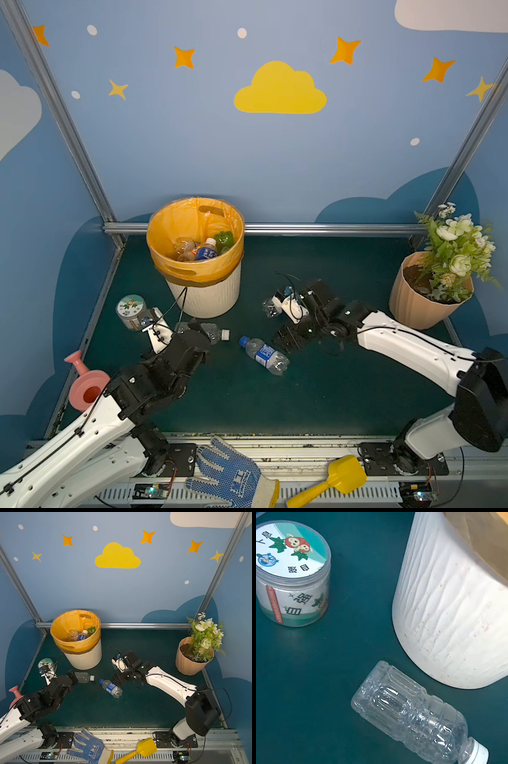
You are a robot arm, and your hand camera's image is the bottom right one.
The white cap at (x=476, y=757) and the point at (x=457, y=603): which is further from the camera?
the white cap at (x=476, y=757)
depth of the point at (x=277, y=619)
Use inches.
13 inches
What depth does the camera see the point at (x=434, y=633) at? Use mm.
266 millimeters
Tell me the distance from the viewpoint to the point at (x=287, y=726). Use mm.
282 millimeters
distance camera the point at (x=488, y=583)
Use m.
0.18 meters
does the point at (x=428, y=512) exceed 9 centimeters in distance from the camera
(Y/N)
Y
